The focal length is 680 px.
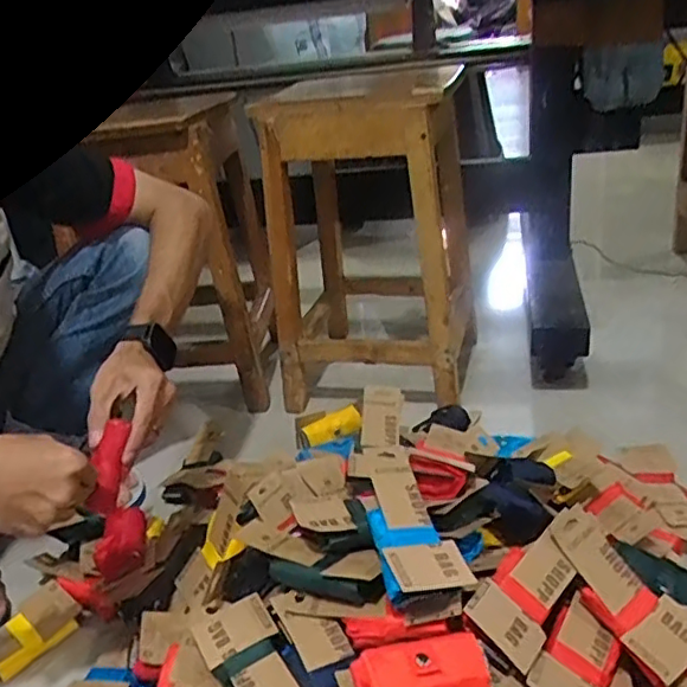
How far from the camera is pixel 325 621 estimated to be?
607 millimetres

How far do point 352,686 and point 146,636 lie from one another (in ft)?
0.83

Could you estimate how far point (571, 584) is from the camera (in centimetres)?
63.4

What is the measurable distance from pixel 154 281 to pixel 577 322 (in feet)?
2.03

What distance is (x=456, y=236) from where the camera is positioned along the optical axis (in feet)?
3.97

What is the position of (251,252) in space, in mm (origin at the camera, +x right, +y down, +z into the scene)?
(-176, -174, 1307)

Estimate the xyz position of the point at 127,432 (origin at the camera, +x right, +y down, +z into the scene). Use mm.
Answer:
(-210, 87, 661)

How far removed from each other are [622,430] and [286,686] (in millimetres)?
736

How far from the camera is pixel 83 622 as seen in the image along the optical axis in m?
0.82

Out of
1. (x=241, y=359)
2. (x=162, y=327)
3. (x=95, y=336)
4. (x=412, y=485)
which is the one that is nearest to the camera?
(x=412, y=485)

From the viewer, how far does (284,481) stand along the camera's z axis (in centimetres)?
80.5

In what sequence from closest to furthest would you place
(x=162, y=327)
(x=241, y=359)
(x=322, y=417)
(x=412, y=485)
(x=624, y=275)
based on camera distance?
1. (x=412, y=485)
2. (x=162, y=327)
3. (x=322, y=417)
4. (x=241, y=359)
5. (x=624, y=275)

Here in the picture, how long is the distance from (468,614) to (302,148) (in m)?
0.66

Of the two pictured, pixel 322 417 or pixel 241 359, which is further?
pixel 241 359

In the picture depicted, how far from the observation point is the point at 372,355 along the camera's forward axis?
3.537 ft

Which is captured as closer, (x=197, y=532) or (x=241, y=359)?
(x=197, y=532)

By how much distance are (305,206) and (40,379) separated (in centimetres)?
54.8

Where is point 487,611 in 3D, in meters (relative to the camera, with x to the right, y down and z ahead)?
(0.124, 0.231, 0.588)

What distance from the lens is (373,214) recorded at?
168.2cm

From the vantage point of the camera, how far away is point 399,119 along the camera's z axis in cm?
90.6

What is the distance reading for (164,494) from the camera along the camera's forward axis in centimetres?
100.3

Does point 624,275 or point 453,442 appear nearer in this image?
point 453,442

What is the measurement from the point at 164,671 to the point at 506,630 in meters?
0.33
